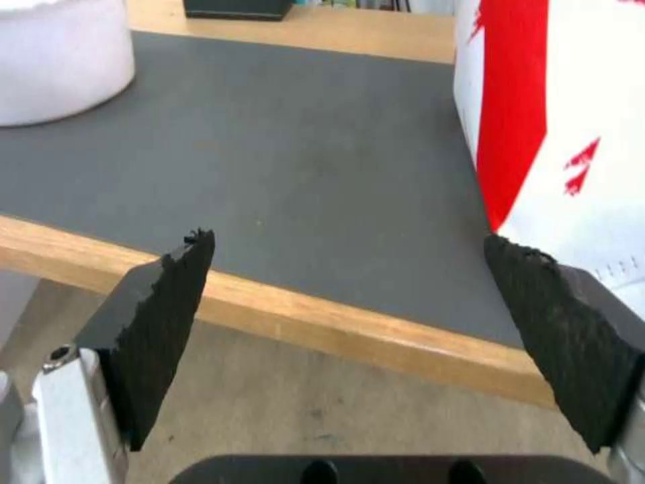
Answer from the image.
<question>The surface at <592, 290> and the takeout bag @ <557, 121>: distance? Give it in centimeters. Just the number.</question>
<answer>11</answer>
<question>Work out how far the bowl @ <60, 60> is from the camera's viewpoint. Give it in centimeters. Just the number.</question>
<answer>34</answer>
<question>How much distance lies between the bowl @ <60, 60> and the surface at <402, 128>, point to point? Give it in centimeters. Just the number.</question>
<answer>37</answer>
<question>Between the takeout bag @ <557, 121> and the surface at <53, 325>, which is nearer the lens?</question>
<answer>takeout bag @ <557, 121></answer>
<question>how far away is the surface at <313, 303> from the camera in this shot
Give it in centimeters. Just the number.</question>
<answer>23</answer>
<question>Out of the surface at <592, 290> and the surface at <273, 21>, which is closer in?</question>
<answer>surface at <592, 290></answer>
